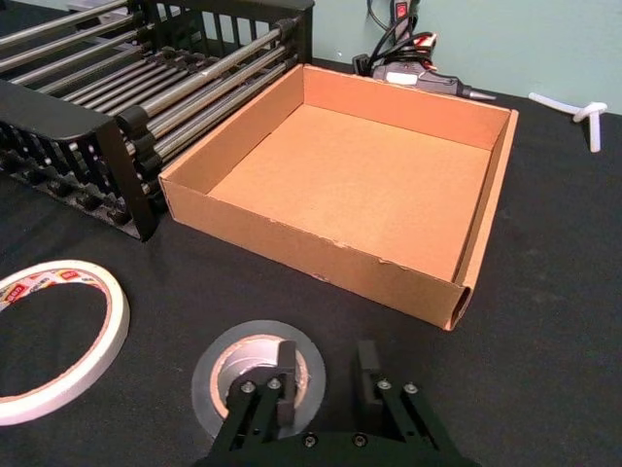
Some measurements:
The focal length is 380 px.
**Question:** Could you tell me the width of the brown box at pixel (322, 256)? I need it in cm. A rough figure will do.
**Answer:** 20

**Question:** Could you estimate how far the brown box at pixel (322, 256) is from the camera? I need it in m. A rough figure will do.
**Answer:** 0.22

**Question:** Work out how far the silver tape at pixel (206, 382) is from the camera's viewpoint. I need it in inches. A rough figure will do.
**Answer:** 7

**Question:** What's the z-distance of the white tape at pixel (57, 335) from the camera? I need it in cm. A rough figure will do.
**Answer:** 21

